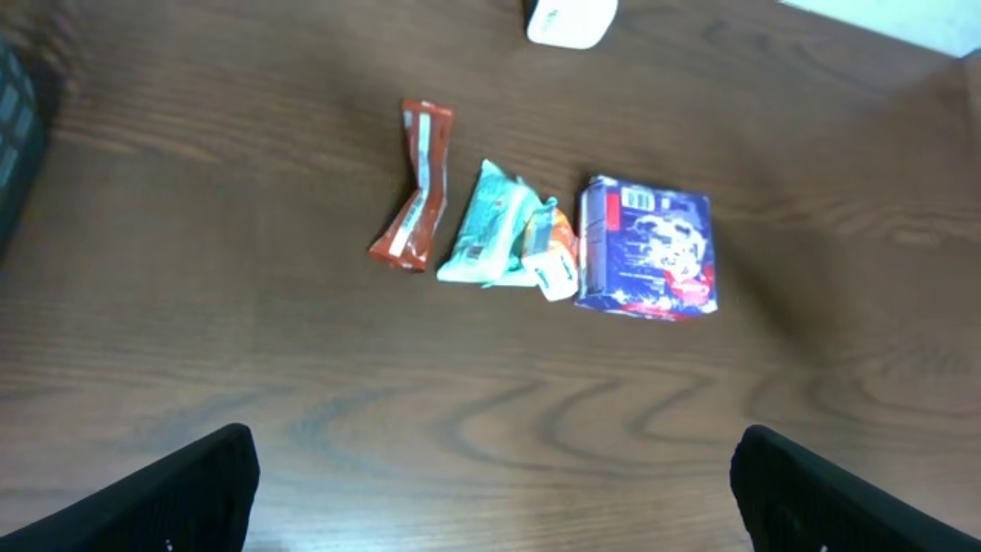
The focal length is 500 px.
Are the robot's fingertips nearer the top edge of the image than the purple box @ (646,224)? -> No.
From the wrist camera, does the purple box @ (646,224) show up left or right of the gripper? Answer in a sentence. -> That's right.
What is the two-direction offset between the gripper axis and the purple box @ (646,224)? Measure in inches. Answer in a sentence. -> Go 5.5 inches to the right and 3.5 inches down.
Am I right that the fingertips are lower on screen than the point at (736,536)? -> No.
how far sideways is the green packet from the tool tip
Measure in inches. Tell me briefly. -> Just about 0.3 inches to the left.
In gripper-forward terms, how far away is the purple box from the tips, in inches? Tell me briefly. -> 14.5 inches or so.
